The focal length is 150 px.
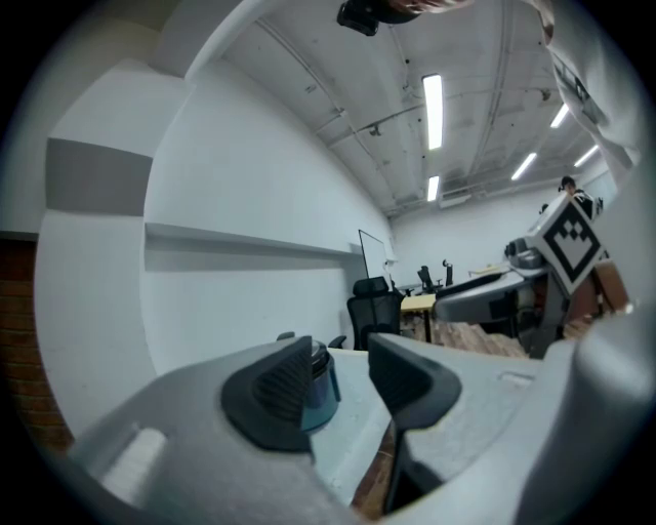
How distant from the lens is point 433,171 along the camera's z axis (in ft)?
10.33

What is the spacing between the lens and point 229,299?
697mm

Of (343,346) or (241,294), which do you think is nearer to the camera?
(241,294)

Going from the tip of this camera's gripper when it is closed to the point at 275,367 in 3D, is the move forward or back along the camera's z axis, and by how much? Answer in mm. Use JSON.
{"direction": "back", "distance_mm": 48}

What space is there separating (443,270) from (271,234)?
16.584 feet

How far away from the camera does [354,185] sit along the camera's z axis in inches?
103.22

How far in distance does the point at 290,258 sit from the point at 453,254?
5.01 m

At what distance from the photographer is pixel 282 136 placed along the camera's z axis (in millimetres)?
1118

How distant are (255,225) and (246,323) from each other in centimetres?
53.7

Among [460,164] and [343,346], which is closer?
[343,346]

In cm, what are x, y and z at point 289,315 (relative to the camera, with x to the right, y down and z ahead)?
(-30.9, 37.5, 100.8)

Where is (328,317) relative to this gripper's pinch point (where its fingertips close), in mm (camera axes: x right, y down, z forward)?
(-63, 466, 1260)

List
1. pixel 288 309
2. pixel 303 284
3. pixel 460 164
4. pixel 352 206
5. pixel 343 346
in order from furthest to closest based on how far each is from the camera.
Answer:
pixel 460 164, pixel 352 206, pixel 343 346, pixel 303 284, pixel 288 309

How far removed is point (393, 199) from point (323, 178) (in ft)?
10.10

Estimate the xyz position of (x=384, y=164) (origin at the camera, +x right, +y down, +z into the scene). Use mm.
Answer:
(1027, -1972, 2780)

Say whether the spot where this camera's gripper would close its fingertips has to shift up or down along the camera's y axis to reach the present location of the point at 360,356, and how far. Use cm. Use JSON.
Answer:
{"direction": "down", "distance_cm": 46.6}

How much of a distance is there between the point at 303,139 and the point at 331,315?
6.171ft

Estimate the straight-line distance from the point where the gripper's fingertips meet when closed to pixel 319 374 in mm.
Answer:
367

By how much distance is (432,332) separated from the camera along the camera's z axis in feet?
7.37

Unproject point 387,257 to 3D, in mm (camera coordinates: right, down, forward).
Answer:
(1266, -72, 3549)

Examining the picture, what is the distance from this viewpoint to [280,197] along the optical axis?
0.97 m

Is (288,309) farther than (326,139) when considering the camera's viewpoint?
No

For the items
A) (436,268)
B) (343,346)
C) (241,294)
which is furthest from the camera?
(436,268)

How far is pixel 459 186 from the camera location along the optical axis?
3553mm

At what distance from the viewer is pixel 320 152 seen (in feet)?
5.67

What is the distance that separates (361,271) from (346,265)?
0.45 meters

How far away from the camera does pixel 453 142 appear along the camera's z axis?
218.3 centimetres
